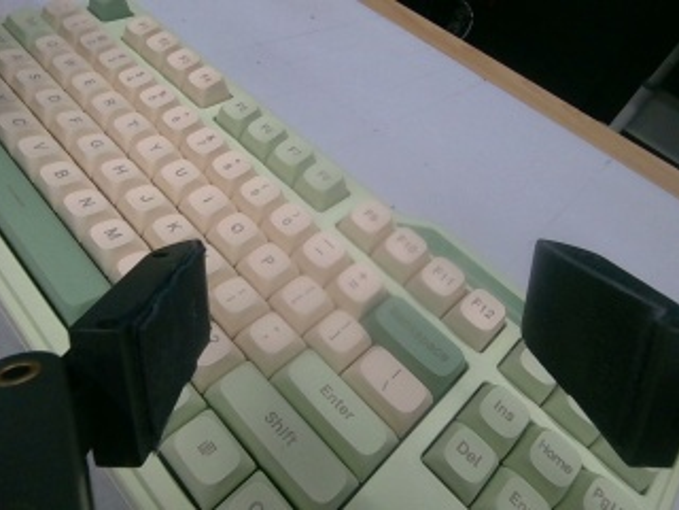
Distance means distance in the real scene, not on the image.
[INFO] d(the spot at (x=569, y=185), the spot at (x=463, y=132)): 8.0 centimeters
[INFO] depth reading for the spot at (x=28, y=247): 15.4 centimeters
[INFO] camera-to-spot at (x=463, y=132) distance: 32.7 centimeters
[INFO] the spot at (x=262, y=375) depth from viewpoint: 14.3 centimeters
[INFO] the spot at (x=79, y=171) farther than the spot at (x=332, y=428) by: 4.4 centimeters
